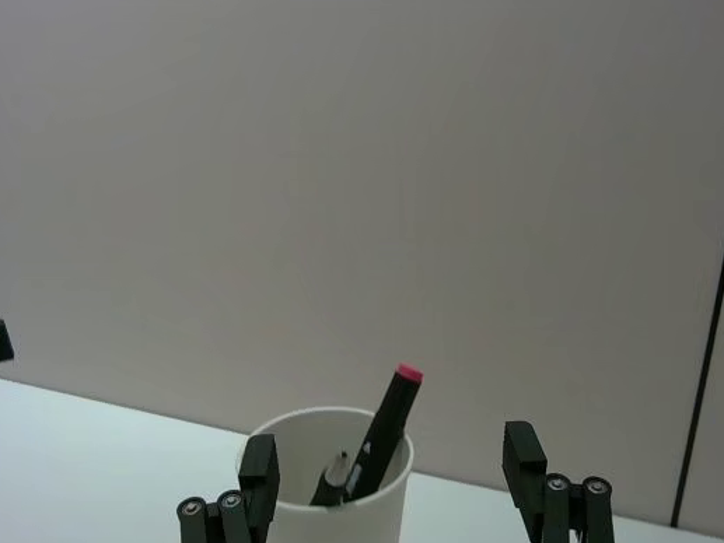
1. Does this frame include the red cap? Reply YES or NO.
YES
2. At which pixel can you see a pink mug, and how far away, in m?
I don't see the pink mug anywhere in the frame.
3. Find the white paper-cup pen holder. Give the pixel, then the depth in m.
x=338, y=540, 0.231 m
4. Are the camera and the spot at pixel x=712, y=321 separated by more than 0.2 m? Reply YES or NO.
YES
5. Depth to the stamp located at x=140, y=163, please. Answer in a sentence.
The camera can't see the stamp from here.
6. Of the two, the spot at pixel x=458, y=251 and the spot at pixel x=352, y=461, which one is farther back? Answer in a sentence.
Seen from the camera, of the spot at pixel x=458, y=251 and the spot at pixel x=352, y=461 the further one is the spot at pixel x=458, y=251.
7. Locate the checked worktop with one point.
The camera can't see the checked worktop from here.
